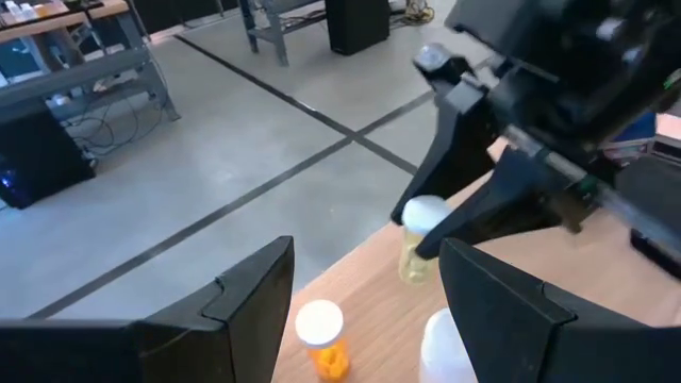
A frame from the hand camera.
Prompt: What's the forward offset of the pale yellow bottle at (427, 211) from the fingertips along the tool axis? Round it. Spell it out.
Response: three inches

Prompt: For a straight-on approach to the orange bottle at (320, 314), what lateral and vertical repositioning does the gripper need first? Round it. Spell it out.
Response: left one inch, down three inches

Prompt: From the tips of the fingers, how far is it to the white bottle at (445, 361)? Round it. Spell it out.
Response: four inches

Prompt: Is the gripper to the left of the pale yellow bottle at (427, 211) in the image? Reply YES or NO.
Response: YES

